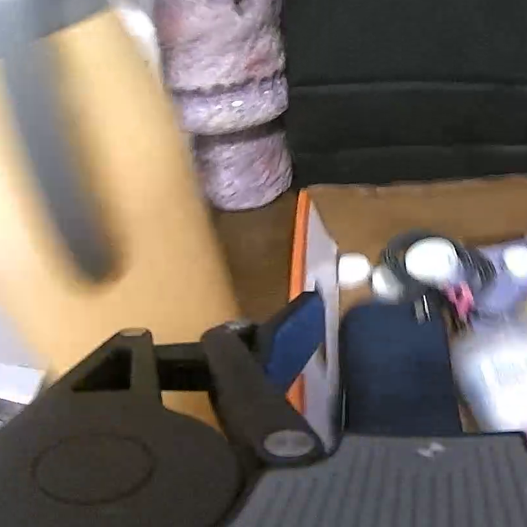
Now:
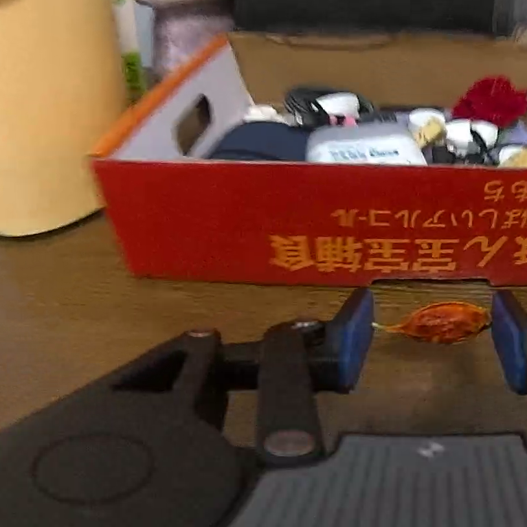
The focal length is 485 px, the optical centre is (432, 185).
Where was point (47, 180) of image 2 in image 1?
hidden
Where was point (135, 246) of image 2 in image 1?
hidden
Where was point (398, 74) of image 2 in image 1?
[485, 211]
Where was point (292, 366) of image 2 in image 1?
on the gripper
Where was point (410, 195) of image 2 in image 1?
out of view
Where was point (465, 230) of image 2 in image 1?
out of view
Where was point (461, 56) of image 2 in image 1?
out of view
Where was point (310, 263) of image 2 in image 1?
hidden
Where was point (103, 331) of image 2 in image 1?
out of view
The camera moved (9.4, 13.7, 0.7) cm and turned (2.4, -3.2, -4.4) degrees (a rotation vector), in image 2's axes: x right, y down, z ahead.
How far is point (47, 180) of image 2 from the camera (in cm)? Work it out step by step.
Same point in image 1: hidden, so can't triangulate
Depth ≈ 22.3 cm
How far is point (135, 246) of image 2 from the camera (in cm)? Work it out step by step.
Same point in image 1: hidden, so can't triangulate
Depth ≈ 20.1 cm
